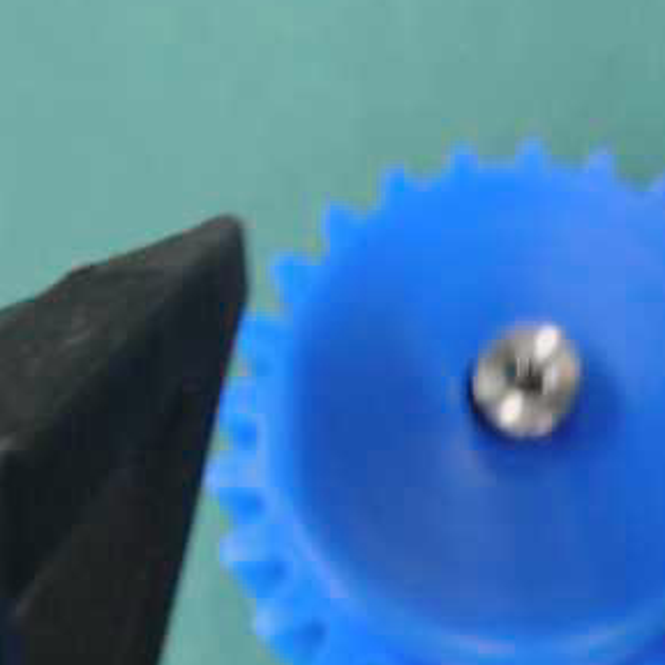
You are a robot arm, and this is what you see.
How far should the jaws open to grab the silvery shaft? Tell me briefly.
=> The estimated width of the silvery shaft is 0.5 in.
